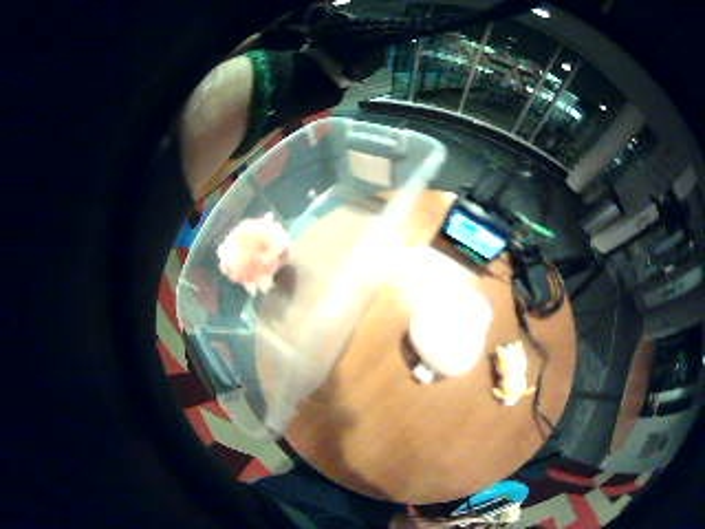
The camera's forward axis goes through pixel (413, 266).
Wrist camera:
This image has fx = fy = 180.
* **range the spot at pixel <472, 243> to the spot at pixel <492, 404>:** 321 millimetres
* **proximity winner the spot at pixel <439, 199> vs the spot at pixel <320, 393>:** the spot at pixel <320, 393>
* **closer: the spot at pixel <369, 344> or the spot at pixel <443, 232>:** the spot at pixel <369, 344>
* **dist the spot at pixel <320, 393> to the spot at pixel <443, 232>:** 386 millimetres
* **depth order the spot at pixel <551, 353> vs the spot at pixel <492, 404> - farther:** the spot at pixel <551, 353>
